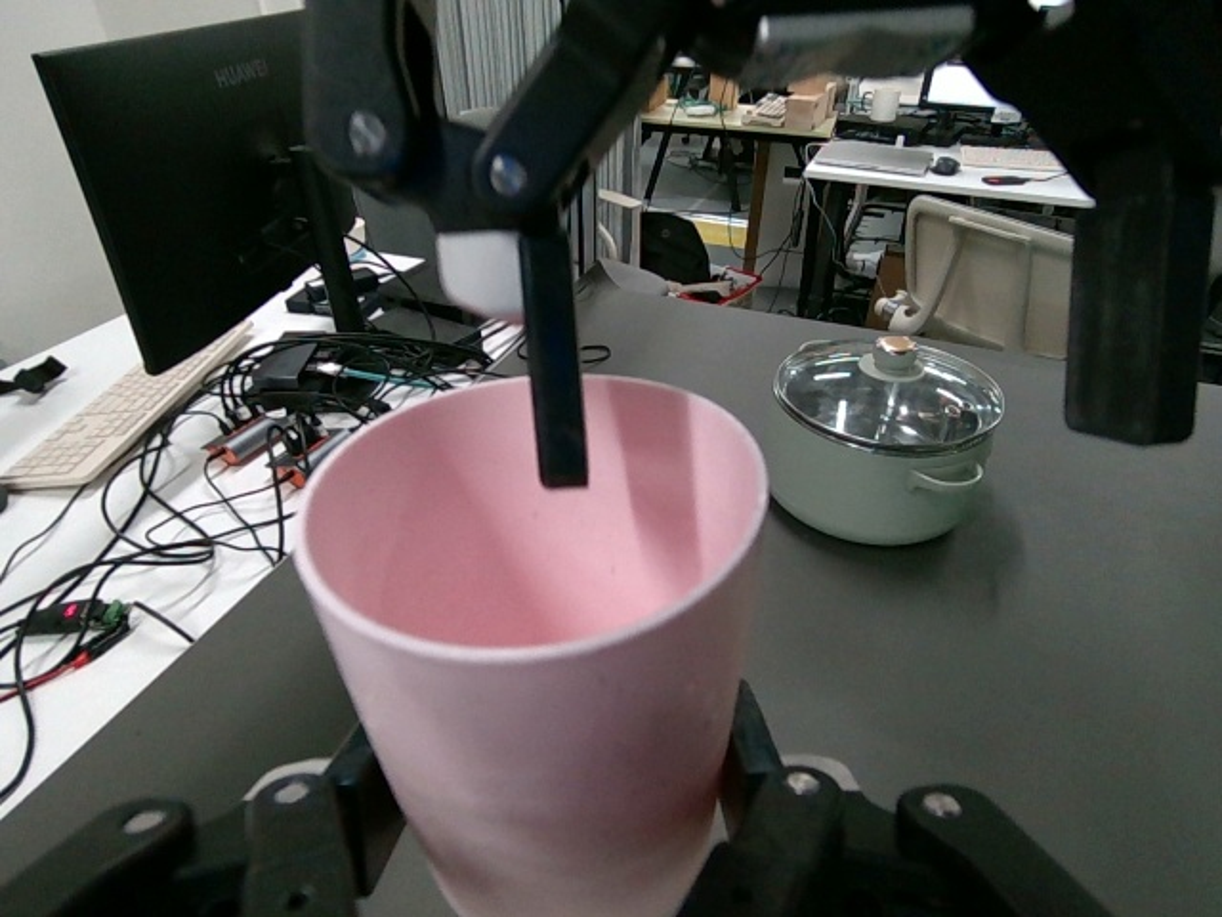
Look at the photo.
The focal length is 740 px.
(1) If you measured straight from the lidded pot @ [884, 440] to the dark bench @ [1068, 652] with a ruler, what would you get in inches? Leave out the unit.
Solution: 10.3
(2) The lidded pot width in inches? Leave out the unit.
Solution: 8.7
(3) Please report the distance between the lens and the lidded pot. Use inches. Leave out the unit.
Solution: 28.6
(4) camera to the dark bench distance pls
Use inches. Leave out the unit.
Solution: 27.3
